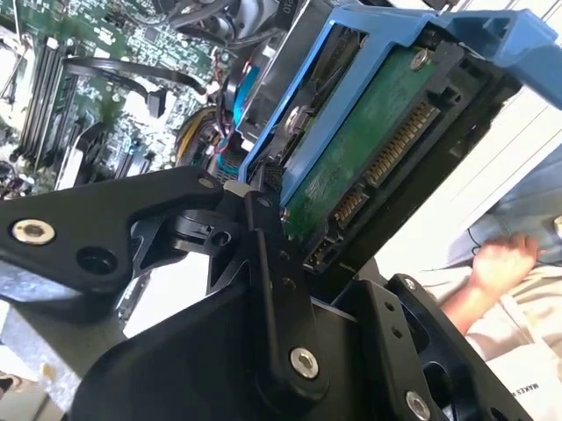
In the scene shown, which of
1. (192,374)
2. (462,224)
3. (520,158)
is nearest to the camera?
(192,374)

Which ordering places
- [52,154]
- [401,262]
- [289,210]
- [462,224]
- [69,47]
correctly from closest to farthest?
[289,210], [69,47], [52,154], [462,224], [401,262]

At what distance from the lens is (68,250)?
63mm

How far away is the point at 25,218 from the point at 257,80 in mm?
233

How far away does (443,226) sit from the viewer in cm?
49.5

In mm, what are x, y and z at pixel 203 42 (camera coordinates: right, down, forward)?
(-77, -167, 345)

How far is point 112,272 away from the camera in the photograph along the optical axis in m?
0.07

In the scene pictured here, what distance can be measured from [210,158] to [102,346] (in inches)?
13.10

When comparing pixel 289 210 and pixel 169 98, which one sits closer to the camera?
pixel 289 210

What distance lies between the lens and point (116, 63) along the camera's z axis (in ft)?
0.80

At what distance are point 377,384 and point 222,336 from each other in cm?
3.4

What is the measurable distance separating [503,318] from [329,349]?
0.70m

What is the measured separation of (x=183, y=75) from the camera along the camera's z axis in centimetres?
25.1

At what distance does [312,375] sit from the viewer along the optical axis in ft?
0.20

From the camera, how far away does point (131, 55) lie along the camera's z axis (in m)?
0.35

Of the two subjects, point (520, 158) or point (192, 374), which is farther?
point (520, 158)

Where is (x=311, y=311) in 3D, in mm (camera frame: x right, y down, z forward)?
(7, 23, 77)

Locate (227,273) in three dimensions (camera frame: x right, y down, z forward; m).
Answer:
(-0.015, 0.018, 0.099)

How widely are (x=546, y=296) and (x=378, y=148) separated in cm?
72.6

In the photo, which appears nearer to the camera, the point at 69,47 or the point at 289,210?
the point at 289,210

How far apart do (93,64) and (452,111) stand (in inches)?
9.43

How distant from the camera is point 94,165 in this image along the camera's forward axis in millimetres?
412

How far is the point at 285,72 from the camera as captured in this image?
0.785ft
